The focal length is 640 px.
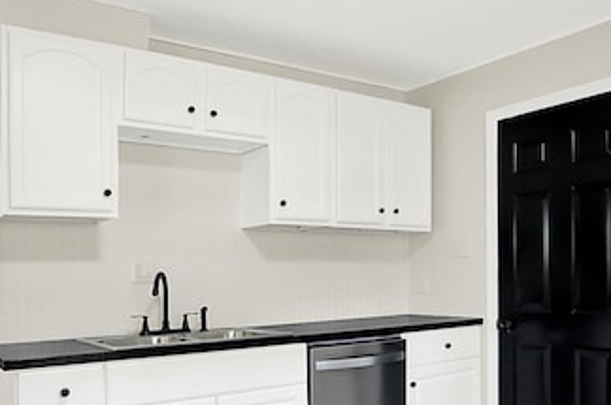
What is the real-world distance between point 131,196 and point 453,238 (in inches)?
80.4

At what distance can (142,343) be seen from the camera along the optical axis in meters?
2.86

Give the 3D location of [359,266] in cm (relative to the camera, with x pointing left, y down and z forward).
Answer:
(-37, 44, 427)

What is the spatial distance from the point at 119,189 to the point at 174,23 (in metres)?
0.90

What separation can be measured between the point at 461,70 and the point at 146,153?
6.80 ft

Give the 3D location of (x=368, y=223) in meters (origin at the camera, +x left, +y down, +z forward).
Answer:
(-0.39, 0.13, 3.91)

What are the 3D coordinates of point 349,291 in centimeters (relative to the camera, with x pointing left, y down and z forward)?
(-30, 60, 421)

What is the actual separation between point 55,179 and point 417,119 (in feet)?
7.58

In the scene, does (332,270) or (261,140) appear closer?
(261,140)

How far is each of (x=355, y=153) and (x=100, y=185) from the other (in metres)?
1.55

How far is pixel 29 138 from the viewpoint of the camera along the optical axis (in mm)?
2818

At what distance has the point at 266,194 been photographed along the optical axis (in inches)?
140

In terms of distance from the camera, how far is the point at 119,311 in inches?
129

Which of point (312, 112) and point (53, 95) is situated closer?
point (53, 95)

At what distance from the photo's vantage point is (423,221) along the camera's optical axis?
13.7 ft

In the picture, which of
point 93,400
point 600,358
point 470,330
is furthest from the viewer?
point 470,330

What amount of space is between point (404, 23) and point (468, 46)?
0.53 meters

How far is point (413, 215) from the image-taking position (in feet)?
13.5

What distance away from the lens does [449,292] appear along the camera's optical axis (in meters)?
4.15

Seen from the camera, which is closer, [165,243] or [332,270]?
[165,243]

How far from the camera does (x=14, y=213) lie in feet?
9.07

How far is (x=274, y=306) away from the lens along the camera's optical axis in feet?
12.7

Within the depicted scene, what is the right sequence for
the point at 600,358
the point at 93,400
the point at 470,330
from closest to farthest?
the point at 93,400, the point at 600,358, the point at 470,330
